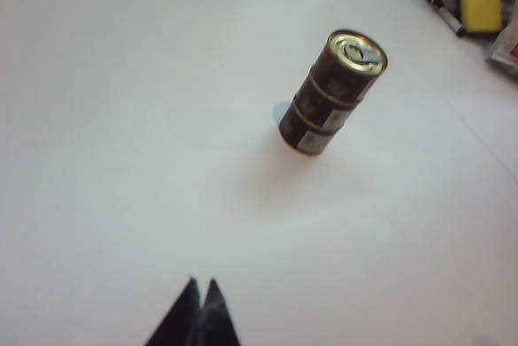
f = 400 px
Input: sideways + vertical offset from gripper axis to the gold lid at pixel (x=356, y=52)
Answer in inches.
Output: right 4.0 in; down 0.9 in
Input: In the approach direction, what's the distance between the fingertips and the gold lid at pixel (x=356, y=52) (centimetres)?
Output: 26.3 cm
